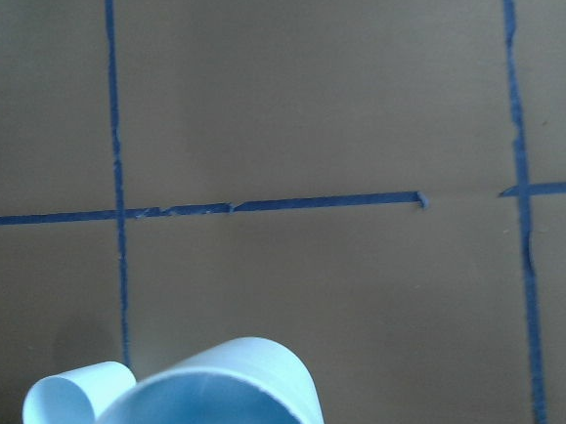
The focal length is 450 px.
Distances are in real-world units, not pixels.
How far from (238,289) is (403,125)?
0.742ft

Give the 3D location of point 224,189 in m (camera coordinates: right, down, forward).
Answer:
(-0.060, -0.023, 0.460)

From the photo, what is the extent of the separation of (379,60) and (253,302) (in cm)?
26.5

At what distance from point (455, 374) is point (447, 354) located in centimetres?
1.9

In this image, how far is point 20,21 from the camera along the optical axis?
1.705 ft

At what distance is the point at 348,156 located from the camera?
1.420 feet

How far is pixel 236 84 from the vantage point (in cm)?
45.9

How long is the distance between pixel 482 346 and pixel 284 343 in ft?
0.594

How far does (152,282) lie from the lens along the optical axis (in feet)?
1.560

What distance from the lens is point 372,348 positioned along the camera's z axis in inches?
16.66

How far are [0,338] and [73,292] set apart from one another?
11.2 cm

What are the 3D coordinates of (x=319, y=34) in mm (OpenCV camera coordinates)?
(35, -173, 442)

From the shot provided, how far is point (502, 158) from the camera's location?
1.323 ft

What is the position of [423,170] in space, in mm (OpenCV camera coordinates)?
(130, -38, 417)

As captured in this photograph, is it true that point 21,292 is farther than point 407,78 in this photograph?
Yes

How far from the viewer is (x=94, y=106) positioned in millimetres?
495

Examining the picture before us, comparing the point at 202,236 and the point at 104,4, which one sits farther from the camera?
the point at 104,4

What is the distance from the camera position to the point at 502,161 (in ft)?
1.323

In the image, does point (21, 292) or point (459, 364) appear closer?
point (459, 364)

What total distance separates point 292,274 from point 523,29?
12.07 inches

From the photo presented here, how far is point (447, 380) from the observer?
0.408m
